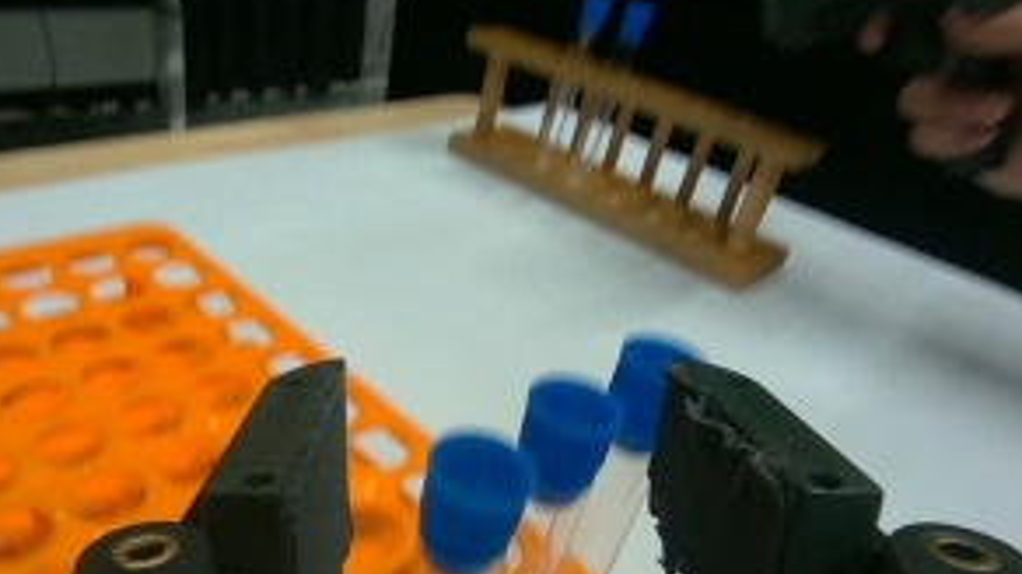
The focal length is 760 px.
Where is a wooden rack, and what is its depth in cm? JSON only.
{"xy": [705, 236], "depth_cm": 47.4}
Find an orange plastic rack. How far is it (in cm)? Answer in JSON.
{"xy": [43, 369], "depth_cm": 22.0}
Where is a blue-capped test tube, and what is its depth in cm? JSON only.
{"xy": [477, 477], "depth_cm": 11.3}
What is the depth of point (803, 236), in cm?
54.4
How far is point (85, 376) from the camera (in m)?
0.22
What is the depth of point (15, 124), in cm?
200.4
